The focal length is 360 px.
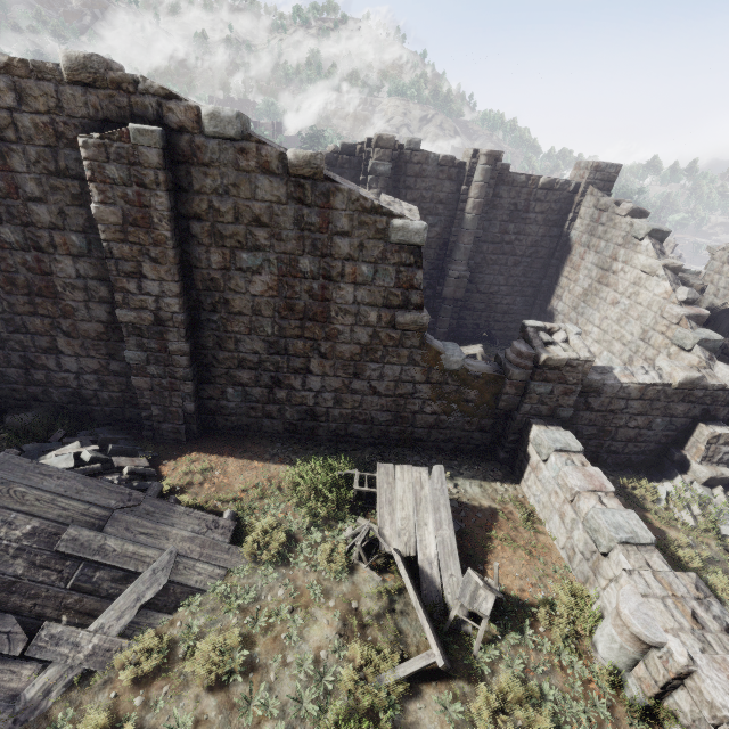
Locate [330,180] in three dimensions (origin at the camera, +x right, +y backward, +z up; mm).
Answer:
(-628, -6812, 3438)

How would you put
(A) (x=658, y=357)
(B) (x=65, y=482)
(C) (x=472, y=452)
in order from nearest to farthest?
1. (B) (x=65, y=482)
2. (C) (x=472, y=452)
3. (A) (x=658, y=357)

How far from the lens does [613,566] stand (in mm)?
6277

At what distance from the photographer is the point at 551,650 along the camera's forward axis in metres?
5.87

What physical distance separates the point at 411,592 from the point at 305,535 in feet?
7.61

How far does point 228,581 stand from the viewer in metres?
6.26

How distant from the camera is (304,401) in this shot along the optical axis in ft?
30.5

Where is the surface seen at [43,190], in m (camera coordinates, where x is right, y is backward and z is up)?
(-5.90, -6.71, 3.20)

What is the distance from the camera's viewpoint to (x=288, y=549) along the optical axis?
6949 mm

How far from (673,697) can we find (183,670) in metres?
6.78

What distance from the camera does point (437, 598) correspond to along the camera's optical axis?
6.34 metres

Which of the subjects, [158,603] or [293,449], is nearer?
[158,603]

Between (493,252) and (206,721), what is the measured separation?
1756 cm

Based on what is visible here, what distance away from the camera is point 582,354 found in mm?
8609

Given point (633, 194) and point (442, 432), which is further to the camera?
point (633, 194)

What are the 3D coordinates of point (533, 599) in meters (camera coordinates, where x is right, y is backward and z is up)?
(3.10, -6.68, -4.31)

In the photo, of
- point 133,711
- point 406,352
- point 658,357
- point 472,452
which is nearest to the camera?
point 133,711

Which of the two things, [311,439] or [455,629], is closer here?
[455,629]

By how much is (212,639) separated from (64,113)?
877cm

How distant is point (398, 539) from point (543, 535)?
11.4 feet

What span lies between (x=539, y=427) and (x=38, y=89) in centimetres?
1177

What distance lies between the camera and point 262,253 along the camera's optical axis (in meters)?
7.42

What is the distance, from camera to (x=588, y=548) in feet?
22.6
